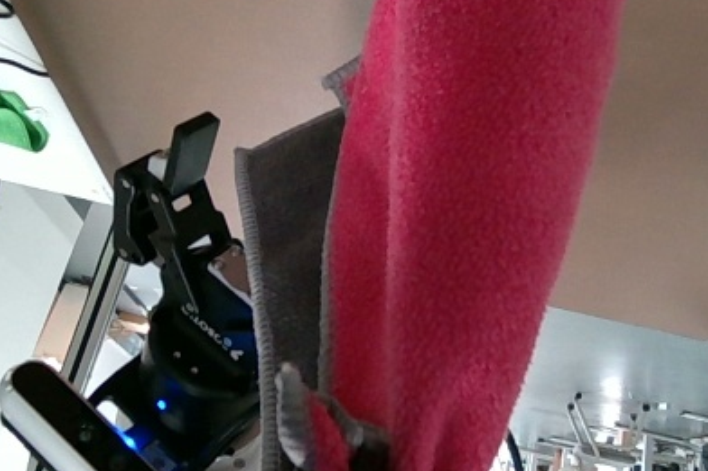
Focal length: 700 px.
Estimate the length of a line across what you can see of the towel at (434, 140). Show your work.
Real span ≈ 6.4 cm
Edges: (348, 118), (583, 179)
Apparent span = √((583 − 348)² + (179 − 118)²) = 243 px
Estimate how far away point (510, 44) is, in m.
0.164
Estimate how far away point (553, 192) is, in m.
0.161
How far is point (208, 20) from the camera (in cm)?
71.8
